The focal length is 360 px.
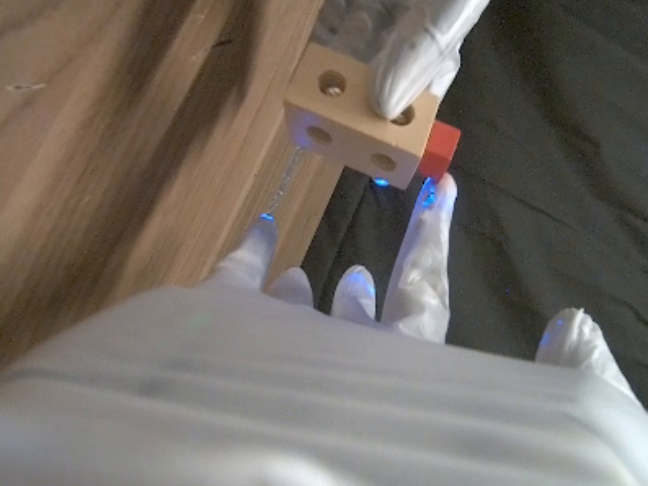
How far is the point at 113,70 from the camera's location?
0.175m

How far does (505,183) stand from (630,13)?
46.6 centimetres

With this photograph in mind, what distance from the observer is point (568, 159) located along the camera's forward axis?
65.8 cm

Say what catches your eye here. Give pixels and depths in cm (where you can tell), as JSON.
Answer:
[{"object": "block", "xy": [356, 126], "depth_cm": 15.8}, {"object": "screw", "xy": [438, 150]}]

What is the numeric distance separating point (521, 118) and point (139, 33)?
705mm

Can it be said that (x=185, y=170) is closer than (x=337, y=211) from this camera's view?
Yes

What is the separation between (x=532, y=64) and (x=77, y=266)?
2.689 feet

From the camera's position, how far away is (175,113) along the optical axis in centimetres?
22.0

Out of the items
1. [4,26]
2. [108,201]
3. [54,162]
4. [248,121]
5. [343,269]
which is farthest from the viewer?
[343,269]

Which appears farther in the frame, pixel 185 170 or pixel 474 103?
pixel 474 103

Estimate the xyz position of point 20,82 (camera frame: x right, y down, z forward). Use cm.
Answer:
(-10.2, -5.1, 14.4)

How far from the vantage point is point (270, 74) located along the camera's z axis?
302 mm

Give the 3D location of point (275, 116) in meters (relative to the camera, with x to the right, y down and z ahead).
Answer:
(-0.041, -0.104, 0.337)

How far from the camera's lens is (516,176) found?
65.9cm

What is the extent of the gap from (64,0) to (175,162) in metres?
0.096

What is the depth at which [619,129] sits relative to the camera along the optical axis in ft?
2.168

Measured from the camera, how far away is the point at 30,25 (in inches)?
5.49

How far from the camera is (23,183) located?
0.519ft
